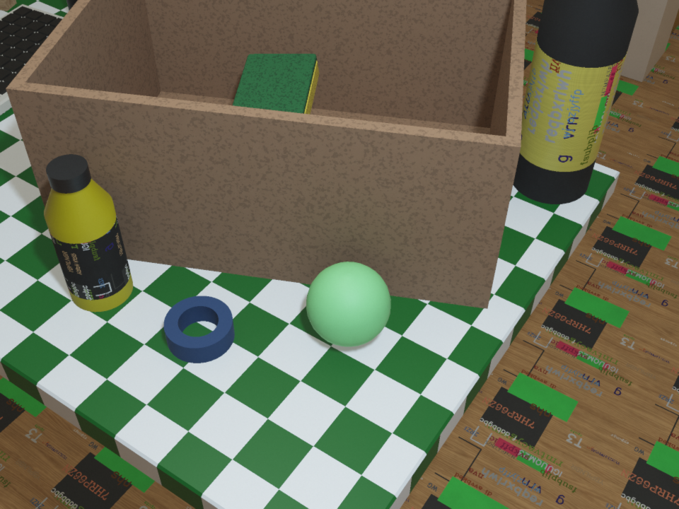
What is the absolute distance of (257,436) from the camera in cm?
60.5

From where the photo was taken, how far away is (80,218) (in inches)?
24.41

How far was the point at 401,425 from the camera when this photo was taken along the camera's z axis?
613 millimetres

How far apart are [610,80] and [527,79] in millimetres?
1578

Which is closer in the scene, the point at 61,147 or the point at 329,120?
the point at 329,120

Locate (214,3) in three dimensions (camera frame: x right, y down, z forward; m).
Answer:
(-0.123, -0.249, 0.820)

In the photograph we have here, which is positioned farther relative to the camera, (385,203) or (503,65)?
(503,65)

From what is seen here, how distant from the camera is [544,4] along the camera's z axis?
681 millimetres

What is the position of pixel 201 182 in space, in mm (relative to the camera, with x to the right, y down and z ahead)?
(-108, -57, 650)

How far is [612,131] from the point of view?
6.747 feet

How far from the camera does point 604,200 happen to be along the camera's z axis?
813mm

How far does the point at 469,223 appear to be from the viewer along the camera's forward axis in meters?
0.631

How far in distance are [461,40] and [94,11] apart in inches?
13.42

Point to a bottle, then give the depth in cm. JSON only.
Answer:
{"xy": [86, 236], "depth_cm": 62.9}

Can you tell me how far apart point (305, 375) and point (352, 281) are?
0.085 meters

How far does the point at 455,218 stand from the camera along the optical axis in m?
0.629

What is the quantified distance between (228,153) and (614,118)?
5.534 feet
